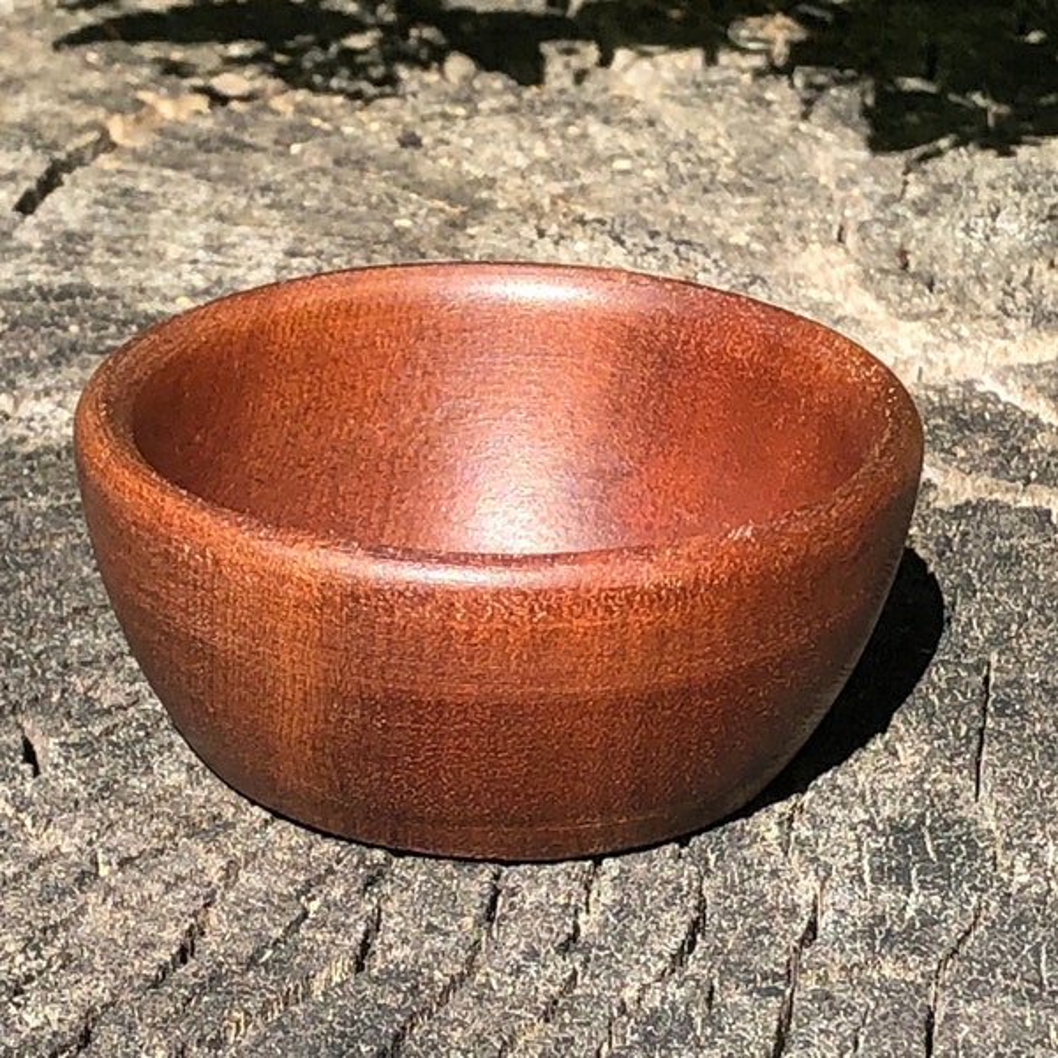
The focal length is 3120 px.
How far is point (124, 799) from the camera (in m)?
0.346
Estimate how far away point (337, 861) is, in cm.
33.9
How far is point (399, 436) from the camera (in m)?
0.399
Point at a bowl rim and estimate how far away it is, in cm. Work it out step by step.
Pixel: (441, 565)
Edge pixels: (74, 452), (921, 466)
Apparent span = √((921 − 74)² + (466 − 452)²) = 847 px
Real span ≈ 8.8 cm
Distance = focal length × real span ÷ apparent span = 3120 × 8.8 ÷ 847 = 32.4 cm
